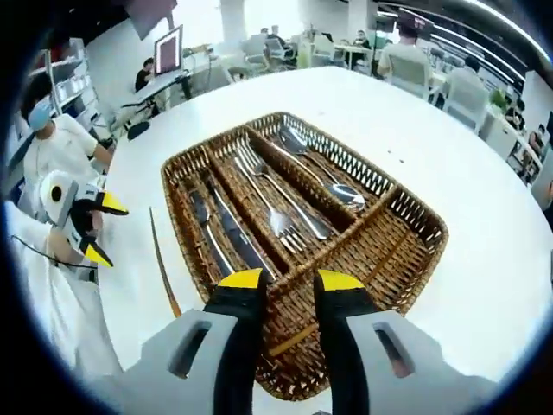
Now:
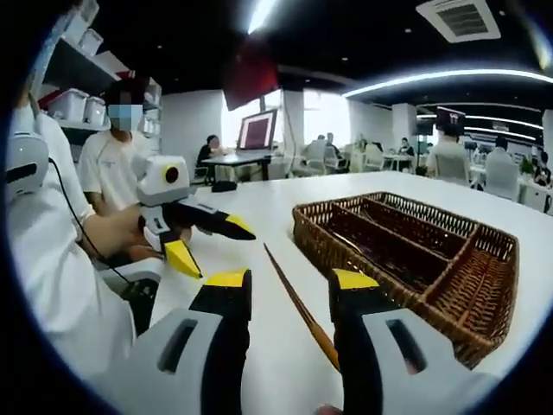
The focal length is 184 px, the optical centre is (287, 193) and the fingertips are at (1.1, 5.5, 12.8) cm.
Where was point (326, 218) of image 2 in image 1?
[201, 164]
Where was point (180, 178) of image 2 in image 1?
[63, 191]
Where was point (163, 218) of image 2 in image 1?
[75, 228]
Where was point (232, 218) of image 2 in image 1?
[107, 199]
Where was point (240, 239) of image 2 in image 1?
[120, 214]
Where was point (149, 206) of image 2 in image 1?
[63, 225]
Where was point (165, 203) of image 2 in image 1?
[70, 213]
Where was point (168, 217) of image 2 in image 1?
[77, 224]
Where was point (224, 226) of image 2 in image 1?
[104, 208]
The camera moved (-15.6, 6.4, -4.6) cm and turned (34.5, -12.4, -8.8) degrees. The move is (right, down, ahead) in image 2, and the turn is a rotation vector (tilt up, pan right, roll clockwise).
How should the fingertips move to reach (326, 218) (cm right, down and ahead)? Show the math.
Same point in image 1: (201, 164)
Lens distortion: small
With the camera's turn undone = (201, 164) rotated by (-34.5, 12.4, 8.8) degrees = (239, 268)
Parallax in x = 239 − 326 = -87 px
Pixels from centre = 239 − 287 = -48 px
Depth = (focal length × move right − pixels from centre × move ahead) ÷ parallax = (184 × (-15.6) − (-48) × (-4.6)) ÷ (-87) = (-2870.4 − 220.8) ÷ (-87) = -3091.2 ÷ (-87) = 35.5 cm
Right of the camera ≈ 7.7 cm
Down from the camera ≈ 4.9 cm
From the fingertips = (right, down, depth) − fingertips = (7.7, 4.9, 35.5) − (1.1, 5.5, 12.8) = (6.6, -0.6, 22.7) cm
Between the fingers? no
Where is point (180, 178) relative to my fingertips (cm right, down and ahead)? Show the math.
Same point in image 1: (63, 191)
Lens distortion: too large to triangulate
Estimated depth ≈ 22.6 cm
Right of the camera ≈ -15.0 cm
Down from the camera ≈ -2.1 cm
From the fingertips = (right, down, depth) − fingertips = (-15.0, -2.1, 22.6) − (1.1, 5.5, 12.8) = (-16.1, -7.6, 9.8) cm
Between the fingers? no
